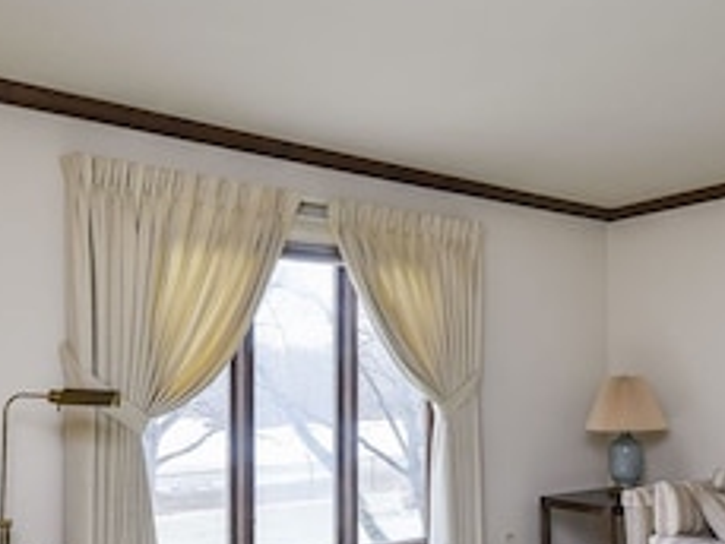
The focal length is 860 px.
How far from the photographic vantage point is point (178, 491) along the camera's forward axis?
161 inches

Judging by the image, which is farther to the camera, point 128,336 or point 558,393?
point 558,393

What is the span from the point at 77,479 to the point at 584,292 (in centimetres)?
349

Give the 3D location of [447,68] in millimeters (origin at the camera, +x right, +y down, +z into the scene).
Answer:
(348, -748, 3477)

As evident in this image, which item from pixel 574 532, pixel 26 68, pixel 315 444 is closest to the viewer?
pixel 26 68

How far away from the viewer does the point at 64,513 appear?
3631mm

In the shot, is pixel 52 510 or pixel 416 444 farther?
pixel 416 444

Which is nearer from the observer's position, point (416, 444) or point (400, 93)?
point (400, 93)

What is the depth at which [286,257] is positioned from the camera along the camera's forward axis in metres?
4.55

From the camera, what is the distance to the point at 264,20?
311 centimetres

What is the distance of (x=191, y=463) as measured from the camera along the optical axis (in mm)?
4129

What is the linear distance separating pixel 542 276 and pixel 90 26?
3225 millimetres

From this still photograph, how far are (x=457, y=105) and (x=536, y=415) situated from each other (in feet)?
7.52

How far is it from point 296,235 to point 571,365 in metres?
2.17

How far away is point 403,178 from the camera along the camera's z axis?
486 centimetres

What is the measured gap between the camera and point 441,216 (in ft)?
16.4

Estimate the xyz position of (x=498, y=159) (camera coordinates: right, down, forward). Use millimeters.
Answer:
(744, -556, 4687)

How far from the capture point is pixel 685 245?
541 centimetres

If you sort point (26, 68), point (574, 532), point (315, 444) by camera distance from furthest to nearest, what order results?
point (574, 532), point (315, 444), point (26, 68)

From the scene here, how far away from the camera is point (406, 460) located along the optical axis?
4850 mm

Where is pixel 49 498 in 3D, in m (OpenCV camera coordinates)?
(-1.31, 0.98, 3.63)

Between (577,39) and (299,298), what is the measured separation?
2006mm

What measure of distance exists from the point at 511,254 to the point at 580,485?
1.62 meters
